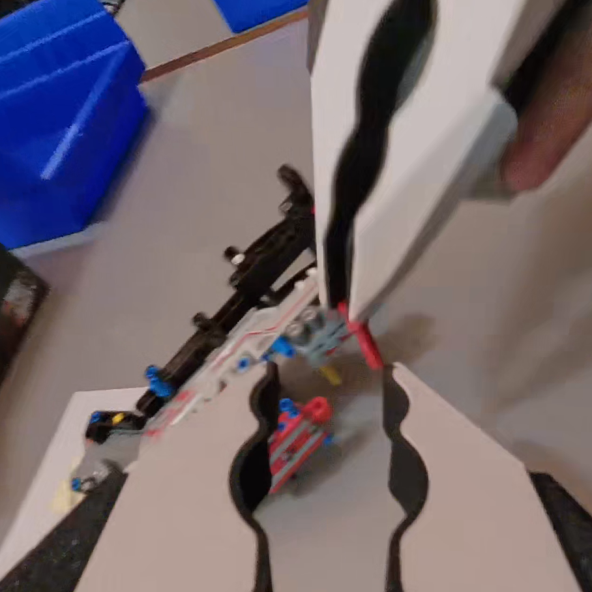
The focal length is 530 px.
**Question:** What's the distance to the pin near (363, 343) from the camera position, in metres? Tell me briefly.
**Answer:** From the lens, the pin near (363, 343) is about 0.164 m away.

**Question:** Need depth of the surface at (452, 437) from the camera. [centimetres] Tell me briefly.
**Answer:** From the lens, the surface at (452, 437) is about 9.9 cm away.

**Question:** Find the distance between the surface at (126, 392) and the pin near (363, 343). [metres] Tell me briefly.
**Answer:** The estimated distance from the pin near (363, 343) to the surface at (126, 392) is 0.214 m.

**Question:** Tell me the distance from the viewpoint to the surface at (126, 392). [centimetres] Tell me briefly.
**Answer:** The surface at (126, 392) lies at roughly 33.0 cm from the camera.

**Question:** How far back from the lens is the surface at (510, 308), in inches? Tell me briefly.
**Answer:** In camera coordinates, the surface at (510, 308) has a depth of 10.0 in.

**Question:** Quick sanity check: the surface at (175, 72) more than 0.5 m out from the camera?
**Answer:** yep

